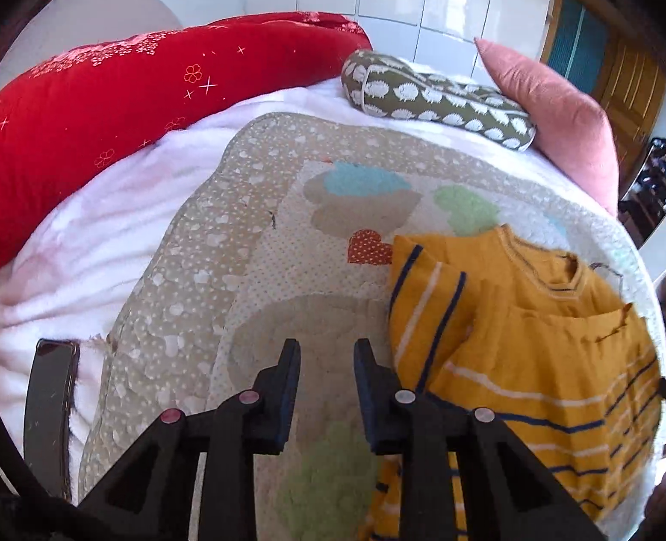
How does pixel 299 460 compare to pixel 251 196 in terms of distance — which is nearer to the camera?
pixel 299 460

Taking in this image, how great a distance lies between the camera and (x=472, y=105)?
14.49 inches

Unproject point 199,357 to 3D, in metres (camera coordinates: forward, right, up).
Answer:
(0.153, -0.089, -0.058)

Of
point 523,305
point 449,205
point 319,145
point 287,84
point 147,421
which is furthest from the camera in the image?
point 287,84

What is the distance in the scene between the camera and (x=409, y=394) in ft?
0.25

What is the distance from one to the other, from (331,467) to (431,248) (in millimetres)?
179

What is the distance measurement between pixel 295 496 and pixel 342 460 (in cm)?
3.8

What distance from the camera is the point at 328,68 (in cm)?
49.3

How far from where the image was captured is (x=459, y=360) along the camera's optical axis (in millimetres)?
140

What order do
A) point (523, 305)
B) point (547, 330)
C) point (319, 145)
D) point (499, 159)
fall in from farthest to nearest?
point (499, 159) > point (319, 145) > point (523, 305) > point (547, 330)

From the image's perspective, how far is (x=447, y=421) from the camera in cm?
6.7

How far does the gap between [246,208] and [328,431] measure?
20.0cm

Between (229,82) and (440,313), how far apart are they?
1.462 ft

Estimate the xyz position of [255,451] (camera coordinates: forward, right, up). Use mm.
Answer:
(60, -22, -52)

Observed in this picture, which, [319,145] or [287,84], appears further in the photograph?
[287,84]

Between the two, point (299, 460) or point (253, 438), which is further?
point (299, 460)

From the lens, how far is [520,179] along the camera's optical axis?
33.9 cm

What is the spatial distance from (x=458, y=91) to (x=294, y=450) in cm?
58.0

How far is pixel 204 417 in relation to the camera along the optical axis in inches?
2.60

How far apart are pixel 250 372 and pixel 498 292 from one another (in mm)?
183

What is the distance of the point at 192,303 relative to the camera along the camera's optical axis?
6.80 inches

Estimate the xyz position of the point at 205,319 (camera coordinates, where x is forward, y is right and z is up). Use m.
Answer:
(0.168, -0.090, -0.035)

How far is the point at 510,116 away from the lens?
368 millimetres
